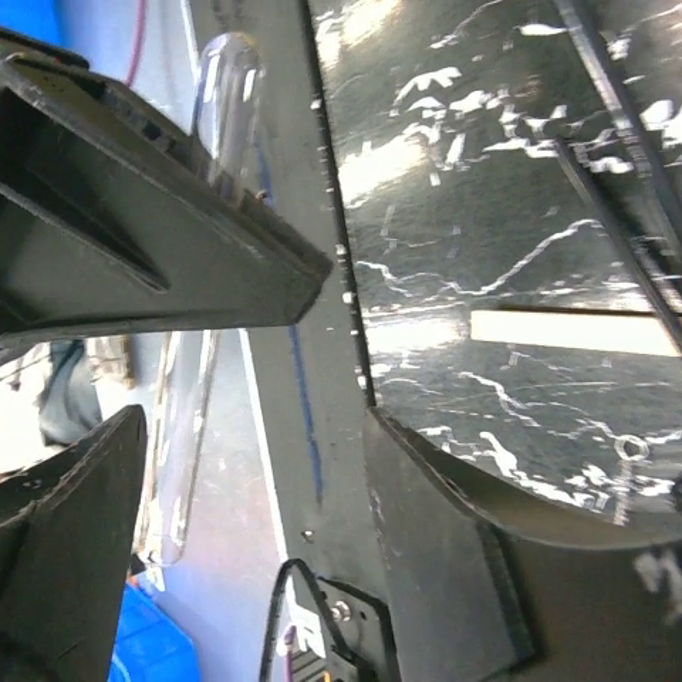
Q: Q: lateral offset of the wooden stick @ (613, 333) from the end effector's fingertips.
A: 5.1 inches right, more or less.
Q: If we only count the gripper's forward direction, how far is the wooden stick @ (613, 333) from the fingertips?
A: Something like 2.0 inches.
